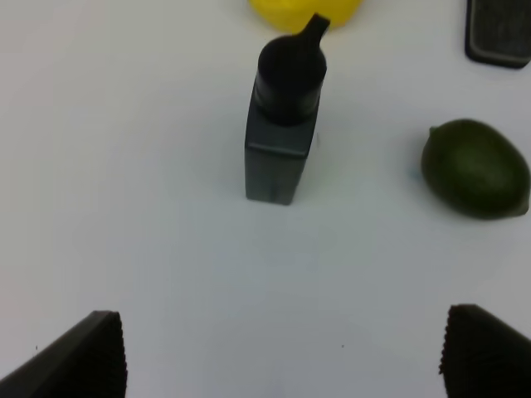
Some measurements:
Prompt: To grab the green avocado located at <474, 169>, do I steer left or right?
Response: right

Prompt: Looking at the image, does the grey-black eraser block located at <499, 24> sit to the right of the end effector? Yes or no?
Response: yes

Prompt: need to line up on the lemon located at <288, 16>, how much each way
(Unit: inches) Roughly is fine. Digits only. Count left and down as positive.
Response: 0, -2

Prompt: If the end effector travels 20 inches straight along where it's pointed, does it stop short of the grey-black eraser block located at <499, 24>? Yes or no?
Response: no

